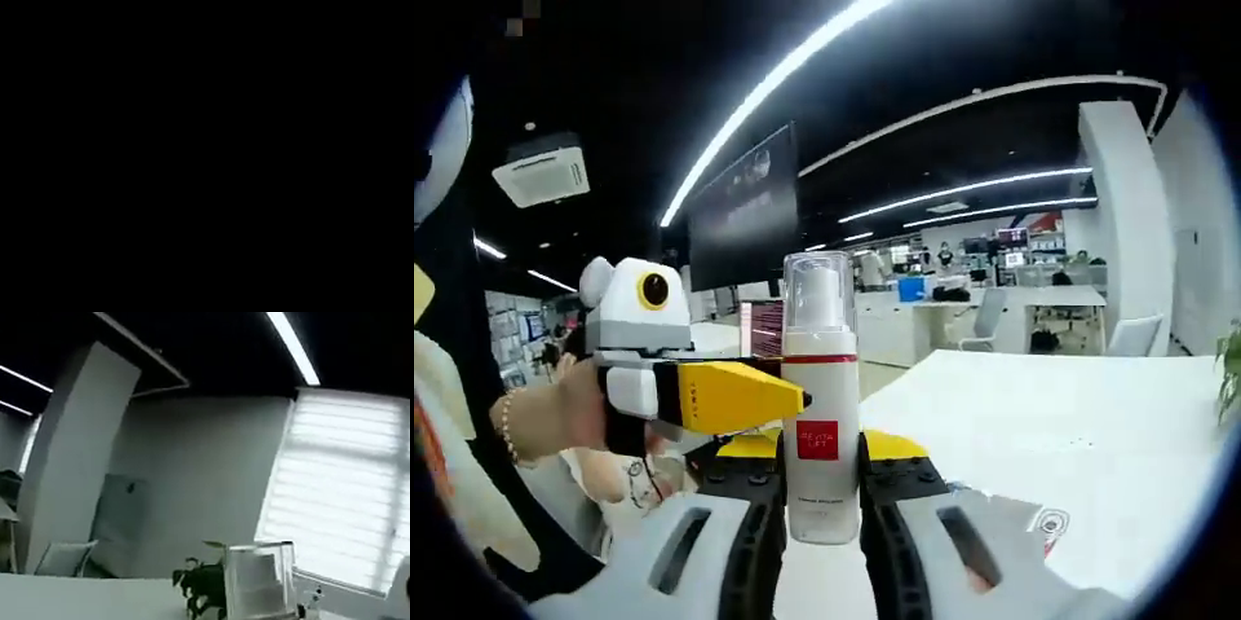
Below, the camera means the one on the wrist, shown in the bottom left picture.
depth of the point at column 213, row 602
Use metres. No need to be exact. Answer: 0.96
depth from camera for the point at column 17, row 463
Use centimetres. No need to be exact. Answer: 570
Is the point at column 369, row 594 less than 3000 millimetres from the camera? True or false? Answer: True.
